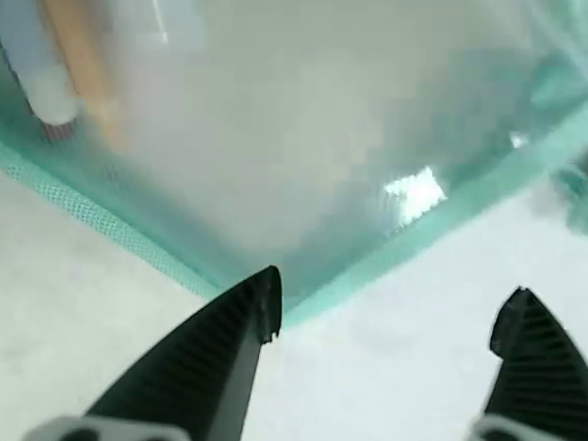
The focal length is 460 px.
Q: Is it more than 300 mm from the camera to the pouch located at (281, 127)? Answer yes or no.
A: no
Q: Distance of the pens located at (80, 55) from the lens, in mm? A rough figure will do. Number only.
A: 138
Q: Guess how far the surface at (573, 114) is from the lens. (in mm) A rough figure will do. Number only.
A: 124
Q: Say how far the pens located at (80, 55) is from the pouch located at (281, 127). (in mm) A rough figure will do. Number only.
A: 61
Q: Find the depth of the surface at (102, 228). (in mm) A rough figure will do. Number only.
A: 167
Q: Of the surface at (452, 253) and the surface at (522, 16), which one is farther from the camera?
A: surface at (452, 253)
